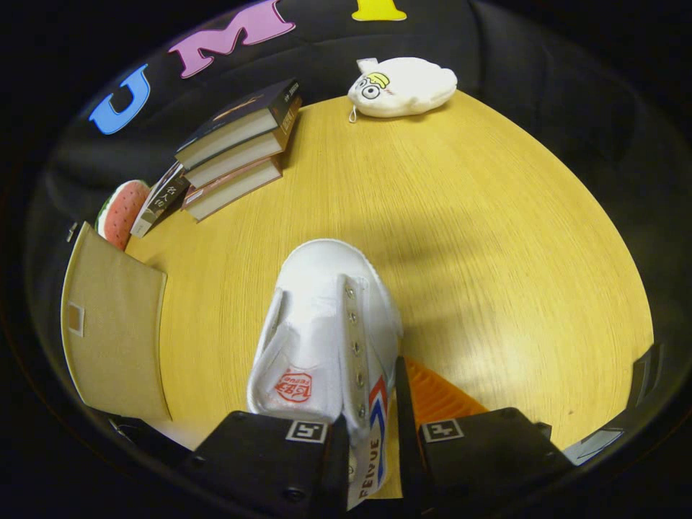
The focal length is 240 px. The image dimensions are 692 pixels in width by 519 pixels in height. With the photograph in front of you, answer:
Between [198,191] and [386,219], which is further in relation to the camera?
[198,191]

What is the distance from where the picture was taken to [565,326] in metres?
0.120

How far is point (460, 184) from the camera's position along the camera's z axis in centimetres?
21.2

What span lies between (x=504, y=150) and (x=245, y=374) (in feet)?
1.347

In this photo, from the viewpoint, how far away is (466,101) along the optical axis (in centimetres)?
29.2

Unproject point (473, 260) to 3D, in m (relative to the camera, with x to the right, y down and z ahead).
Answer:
(0.104, 0.000, 0.174)

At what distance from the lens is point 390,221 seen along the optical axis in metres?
0.217

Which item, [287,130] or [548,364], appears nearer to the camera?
[548,364]

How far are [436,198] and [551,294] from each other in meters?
0.149

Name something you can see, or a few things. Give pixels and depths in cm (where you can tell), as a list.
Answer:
- wooden table [484,238]: 17.9 cm
- white canvas shoe [322,310]
- white plush toy [401,86]
- watermelon-shaped plush [120,209]
- tan storage box [113,339]

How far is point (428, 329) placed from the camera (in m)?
0.162

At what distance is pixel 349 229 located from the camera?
22.7 cm

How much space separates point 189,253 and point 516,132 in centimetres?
52.3

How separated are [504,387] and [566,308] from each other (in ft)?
0.300

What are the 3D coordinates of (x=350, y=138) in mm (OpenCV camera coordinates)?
(1, -209, 312)

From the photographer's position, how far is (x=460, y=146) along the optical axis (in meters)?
0.238

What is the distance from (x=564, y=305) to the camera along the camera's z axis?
0.127m

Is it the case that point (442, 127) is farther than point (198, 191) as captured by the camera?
No
